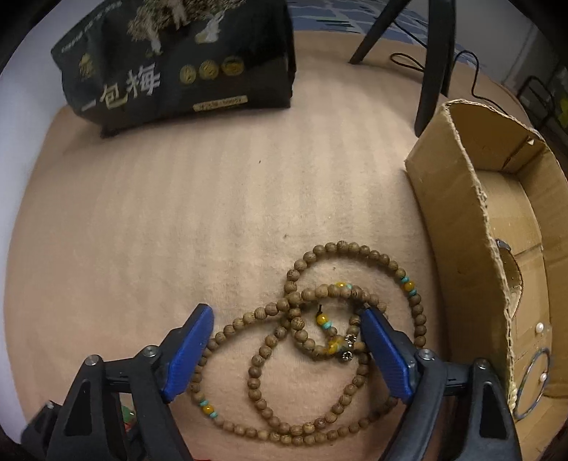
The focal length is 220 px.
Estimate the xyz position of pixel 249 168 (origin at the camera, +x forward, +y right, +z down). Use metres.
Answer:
(0.144, -0.023, -0.042)

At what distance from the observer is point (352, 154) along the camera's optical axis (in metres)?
0.144

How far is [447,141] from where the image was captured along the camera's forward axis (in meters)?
0.079

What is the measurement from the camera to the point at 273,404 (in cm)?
9.2

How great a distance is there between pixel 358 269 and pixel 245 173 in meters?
0.092

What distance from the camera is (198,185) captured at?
0.143 meters

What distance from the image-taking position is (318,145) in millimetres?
148

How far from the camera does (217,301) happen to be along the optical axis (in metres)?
0.115

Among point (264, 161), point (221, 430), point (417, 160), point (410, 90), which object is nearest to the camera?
point (221, 430)

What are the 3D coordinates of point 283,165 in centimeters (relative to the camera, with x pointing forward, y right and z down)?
(14.4, 0.0, -4.3)

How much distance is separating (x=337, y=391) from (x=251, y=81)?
0.208 metres

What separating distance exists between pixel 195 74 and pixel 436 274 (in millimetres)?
218

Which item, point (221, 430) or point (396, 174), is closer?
point (221, 430)

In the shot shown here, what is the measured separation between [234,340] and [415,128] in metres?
0.209

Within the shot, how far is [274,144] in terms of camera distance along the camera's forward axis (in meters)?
0.151

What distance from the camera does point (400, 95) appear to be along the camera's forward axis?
173 millimetres

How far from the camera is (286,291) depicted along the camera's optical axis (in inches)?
4.39

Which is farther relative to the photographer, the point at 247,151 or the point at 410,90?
the point at 410,90

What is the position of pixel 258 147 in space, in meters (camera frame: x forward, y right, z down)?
(0.151, -0.018, -0.060)

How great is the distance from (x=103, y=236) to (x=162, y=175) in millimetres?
70

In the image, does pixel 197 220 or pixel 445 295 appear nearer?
pixel 445 295

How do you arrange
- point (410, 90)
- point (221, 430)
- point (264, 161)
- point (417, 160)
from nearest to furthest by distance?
point (221, 430), point (417, 160), point (264, 161), point (410, 90)

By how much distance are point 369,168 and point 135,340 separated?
0.193m
